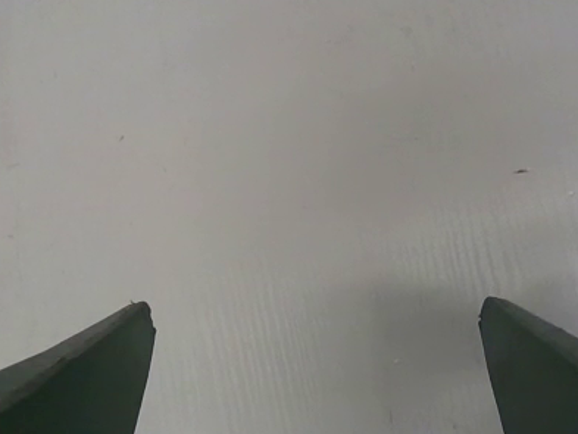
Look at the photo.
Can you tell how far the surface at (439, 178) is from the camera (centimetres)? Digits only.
24.7
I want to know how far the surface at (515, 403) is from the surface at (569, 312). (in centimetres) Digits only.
11.5
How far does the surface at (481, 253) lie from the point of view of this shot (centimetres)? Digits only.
23.5
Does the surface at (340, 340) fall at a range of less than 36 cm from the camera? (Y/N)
Y
